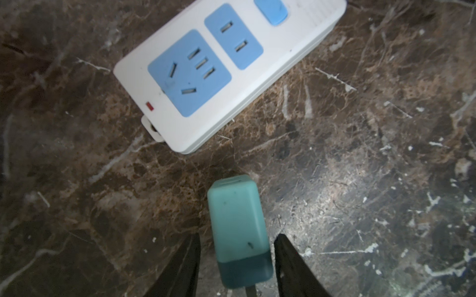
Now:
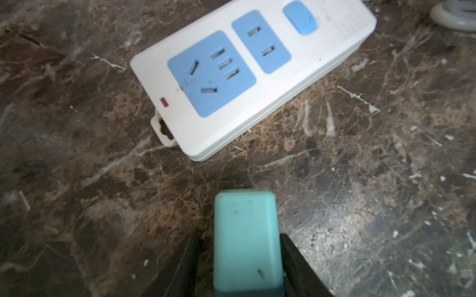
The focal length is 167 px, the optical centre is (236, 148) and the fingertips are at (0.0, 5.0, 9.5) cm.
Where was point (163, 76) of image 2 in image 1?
[145, 81]
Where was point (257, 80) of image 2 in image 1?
[232, 76]
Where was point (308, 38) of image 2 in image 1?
[279, 29]
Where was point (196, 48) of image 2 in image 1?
[173, 50]
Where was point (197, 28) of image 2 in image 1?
[172, 29]
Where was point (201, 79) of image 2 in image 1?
[181, 81]
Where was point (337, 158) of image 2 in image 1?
[314, 138]
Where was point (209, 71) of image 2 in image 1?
[187, 72]
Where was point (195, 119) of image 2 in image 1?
[179, 119]
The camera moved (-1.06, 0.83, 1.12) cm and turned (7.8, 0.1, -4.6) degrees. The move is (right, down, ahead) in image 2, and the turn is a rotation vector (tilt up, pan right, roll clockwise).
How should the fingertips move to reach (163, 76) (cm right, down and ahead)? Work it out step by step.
Match in image 1: (145, 81)
Lens distortion: small
Corrected for the turn = (145, 81) rotated by (-7.8, -0.1, 4.6) degrees = (153, 99)
Parallax in y = 99 − 76 = 23 px
Pixels from centre = 99 − 148 = -49 px
Depth = (focal length × move down − pixels from centre × move ahead) ÷ parallax = (167 × 0.83 − (-49) × 1.12) ÷ 23 = (138.61 − (-54.88)) ÷ 23 = 193.49 ÷ 23 = 8.4 cm
Right of the camera ≈ -3.7 cm
Down from the camera ≈ -3.4 cm
Offset = (right, down, depth) − fingertips = (-3.7, -3.4, 8.4) − (0.0, 5.0, 9.5) = (-3.7, -8.4, -1.1) cm
Between the fingers? no
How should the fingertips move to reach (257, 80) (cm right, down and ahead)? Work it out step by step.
Match in image 1: (232, 76)
Lens distortion: small
Corrected for the turn = (232, 76) rotated by (-7.8, -0.1, 4.6) degrees = (237, 101)
Parallax in y = 101 − 80 = 21 px
Pixels from centre = 101 − 148 = -47 px
Depth = (focal length × move down − pixels from centre × move ahead) ÷ parallax = (167 × 0.83 − (-47) × 1.12) ÷ 21 = (138.61 − (-52.64)) ÷ 21 = 191.25 ÷ 21 = 9.1 cm
Right of the camera ≈ 1.2 cm
Down from the camera ≈ -3.5 cm
Offset = (right, down, depth) − fingertips = (1.2, -3.5, 9.1) − (0.0, 5.0, 9.5) = (1.2, -8.5, -0.4) cm
Between the fingers? no
